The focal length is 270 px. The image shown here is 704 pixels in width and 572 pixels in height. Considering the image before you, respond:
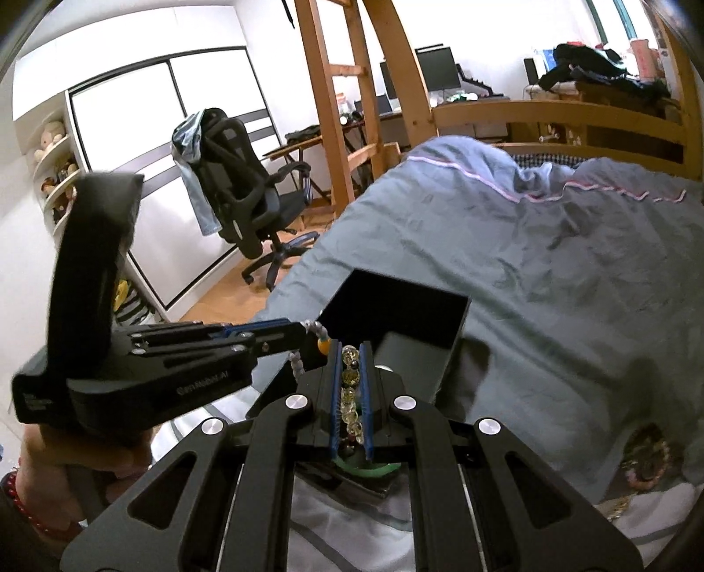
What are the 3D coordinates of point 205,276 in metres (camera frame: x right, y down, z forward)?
(-1.127, -0.059, 1.872)

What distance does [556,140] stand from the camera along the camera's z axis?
3.595ft

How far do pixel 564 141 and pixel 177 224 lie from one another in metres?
2.567

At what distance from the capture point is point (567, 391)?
0.165 metres

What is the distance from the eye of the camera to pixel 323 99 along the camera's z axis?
535 mm

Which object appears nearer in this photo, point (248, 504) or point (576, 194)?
point (248, 504)

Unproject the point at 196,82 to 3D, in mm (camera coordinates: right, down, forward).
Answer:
(-1294, -1682, 1500)

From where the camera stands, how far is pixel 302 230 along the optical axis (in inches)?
86.14

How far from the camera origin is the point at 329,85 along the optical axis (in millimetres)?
516

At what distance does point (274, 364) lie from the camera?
0.859 ft

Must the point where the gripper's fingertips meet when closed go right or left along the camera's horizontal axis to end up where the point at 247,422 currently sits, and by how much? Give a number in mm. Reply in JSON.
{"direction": "left", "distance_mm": 34}

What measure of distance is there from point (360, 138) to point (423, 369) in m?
2.106

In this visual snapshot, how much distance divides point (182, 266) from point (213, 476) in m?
2.092

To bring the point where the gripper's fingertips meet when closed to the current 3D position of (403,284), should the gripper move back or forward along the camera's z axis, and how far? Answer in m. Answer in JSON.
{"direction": "forward", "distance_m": 0.119}

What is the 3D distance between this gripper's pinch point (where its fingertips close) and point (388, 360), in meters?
0.144

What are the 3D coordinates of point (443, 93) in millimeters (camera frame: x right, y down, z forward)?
(610, -1280, 1423)

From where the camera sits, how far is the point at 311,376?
9.5 cm

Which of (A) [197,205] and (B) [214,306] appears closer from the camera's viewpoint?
(A) [197,205]

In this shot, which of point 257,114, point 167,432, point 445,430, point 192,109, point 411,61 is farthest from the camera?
point 257,114

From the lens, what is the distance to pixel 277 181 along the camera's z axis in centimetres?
129.6

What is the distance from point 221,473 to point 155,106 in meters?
2.338

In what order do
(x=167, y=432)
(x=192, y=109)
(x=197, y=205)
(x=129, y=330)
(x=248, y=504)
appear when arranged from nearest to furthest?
1. (x=248, y=504)
2. (x=129, y=330)
3. (x=167, y=432)
4. (x=197, y=205)
5. (x=192, y=109)

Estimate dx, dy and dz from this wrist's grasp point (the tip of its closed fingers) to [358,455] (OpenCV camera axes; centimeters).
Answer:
(0.4, 10.2, 6.1)

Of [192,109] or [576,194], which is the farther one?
[192,109]

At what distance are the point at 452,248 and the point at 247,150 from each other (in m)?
1.181

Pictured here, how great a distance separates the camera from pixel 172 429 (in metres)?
0.214

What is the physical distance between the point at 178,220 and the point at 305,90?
1.542 metres
